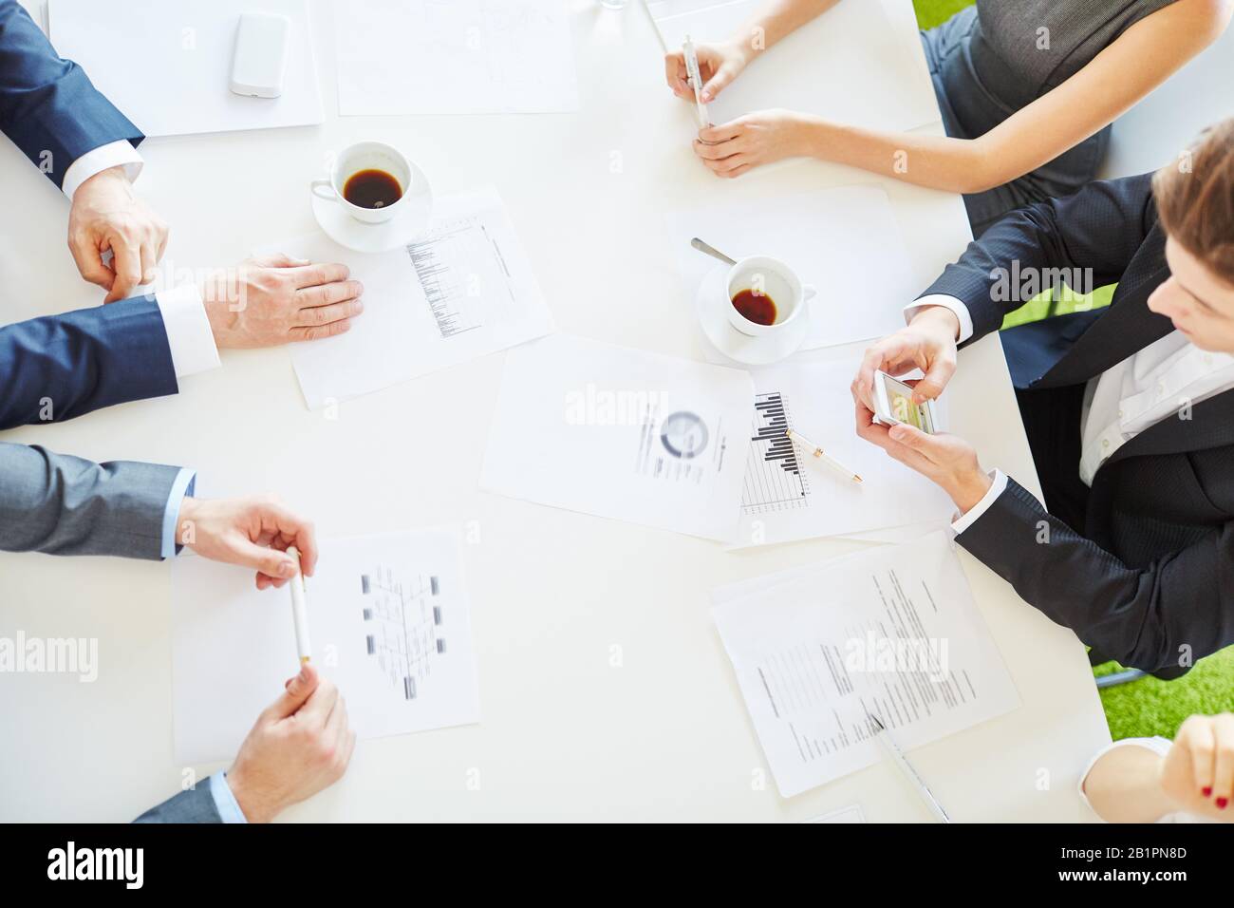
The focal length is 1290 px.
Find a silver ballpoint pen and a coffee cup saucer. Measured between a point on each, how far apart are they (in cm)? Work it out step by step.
Silver ballpoint pen: at (907, 768), depth ≈ 125.3 cm
Coffee cup saucer: at (383, 230), depth ≈ 135.2 cm
Gap in the image plane ≈ 75.3 cm
Depth gap = 135.2 - 125.3 = 9.9 cm
Total distance = √(gap in the image plane² + depth gap²) = √(75.3² + 9.9²) = 75.9 cm
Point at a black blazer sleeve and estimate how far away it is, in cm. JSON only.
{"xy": [1053, 247], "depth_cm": 147.5}
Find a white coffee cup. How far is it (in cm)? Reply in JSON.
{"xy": [368, 163], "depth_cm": 134.8}
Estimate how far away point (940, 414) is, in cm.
138.3
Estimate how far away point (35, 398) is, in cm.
126.1
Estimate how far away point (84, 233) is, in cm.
130.7
